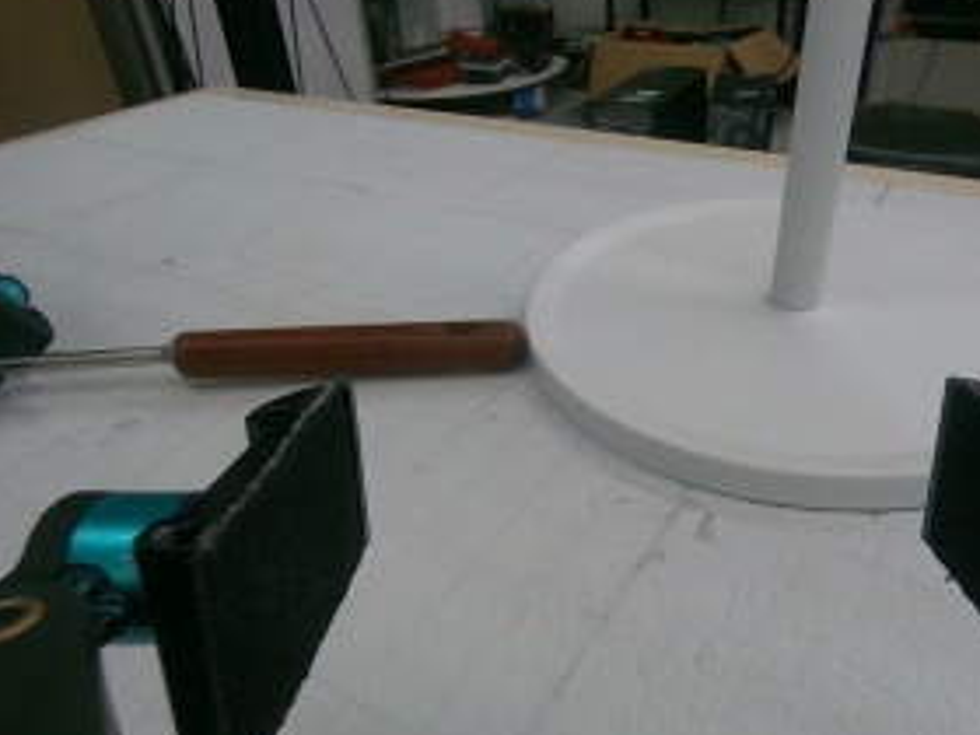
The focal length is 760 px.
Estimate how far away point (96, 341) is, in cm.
31.3
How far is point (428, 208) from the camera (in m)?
0.417
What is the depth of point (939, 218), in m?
0.378
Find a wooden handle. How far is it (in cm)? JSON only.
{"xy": [400, 348], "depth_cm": 27.1}
